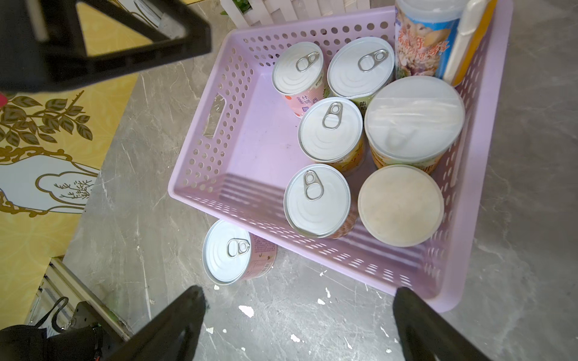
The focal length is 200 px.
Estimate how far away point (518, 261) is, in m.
0.19
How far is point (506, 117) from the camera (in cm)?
22.1
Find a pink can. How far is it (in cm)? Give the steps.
Location: (299, 80)
Endpoints: (280, 93), (323, 61)
Span in the image = sqrt((323 - 280)^2 + (93 - 61)^2) = 54 px
Physical span: about 6.8 cm
Distance = focal length * physical span / span in the image = 200 * 6.8 / 54 = 25.2 cm
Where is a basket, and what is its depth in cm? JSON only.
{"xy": [241, 157], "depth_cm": 35.9}
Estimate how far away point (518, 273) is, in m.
0.19
